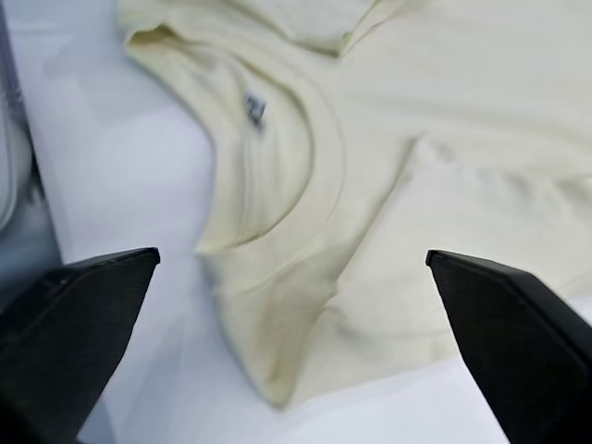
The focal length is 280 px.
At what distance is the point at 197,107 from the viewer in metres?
0.175

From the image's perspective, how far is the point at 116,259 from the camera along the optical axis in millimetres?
80

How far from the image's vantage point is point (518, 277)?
0.066m

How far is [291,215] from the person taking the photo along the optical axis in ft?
0.519

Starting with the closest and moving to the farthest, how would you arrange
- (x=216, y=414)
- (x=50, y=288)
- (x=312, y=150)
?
(x=50, y=288) → (x=216, y=414) → (x=312, y=150)

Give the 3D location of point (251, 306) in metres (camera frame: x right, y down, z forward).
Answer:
(-0.022, 0.035, 0.141)

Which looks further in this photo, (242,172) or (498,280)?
(242,172)

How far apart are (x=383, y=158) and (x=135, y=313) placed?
0.161 metres

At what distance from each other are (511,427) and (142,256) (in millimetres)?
108

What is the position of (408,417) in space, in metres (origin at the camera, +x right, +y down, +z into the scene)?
(0.055, 0.088, 0.138)

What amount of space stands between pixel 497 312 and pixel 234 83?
184 millimetres

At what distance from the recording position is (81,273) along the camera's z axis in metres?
0.066

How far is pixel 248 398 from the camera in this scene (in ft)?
0.440

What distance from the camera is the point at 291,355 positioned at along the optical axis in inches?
5.53

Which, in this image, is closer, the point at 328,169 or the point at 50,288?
the point at 50,288

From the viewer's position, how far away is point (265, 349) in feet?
0.459

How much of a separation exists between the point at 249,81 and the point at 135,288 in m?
0.151

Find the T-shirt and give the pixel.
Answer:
(388,130)
